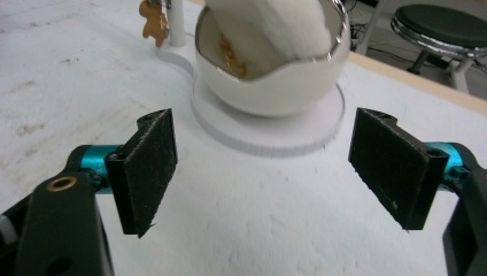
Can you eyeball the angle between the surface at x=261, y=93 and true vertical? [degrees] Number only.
14
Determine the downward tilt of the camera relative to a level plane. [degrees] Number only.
48
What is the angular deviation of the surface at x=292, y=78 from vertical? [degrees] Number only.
3
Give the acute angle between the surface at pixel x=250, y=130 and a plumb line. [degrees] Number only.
88
